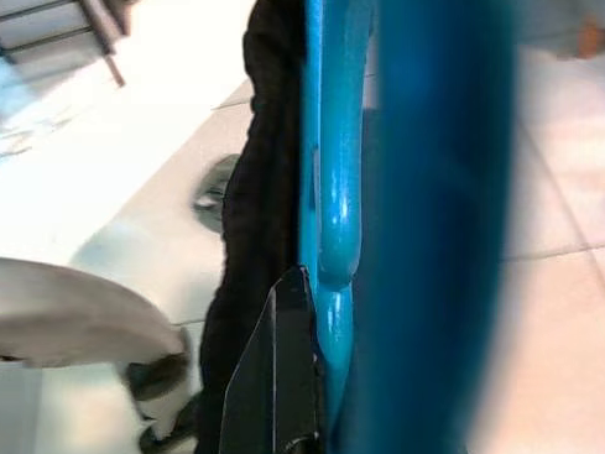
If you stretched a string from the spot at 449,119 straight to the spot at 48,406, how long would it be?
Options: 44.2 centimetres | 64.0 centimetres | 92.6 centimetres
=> 92.6 centimetres
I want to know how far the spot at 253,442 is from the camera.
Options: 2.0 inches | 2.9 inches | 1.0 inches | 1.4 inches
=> 2.9 inches
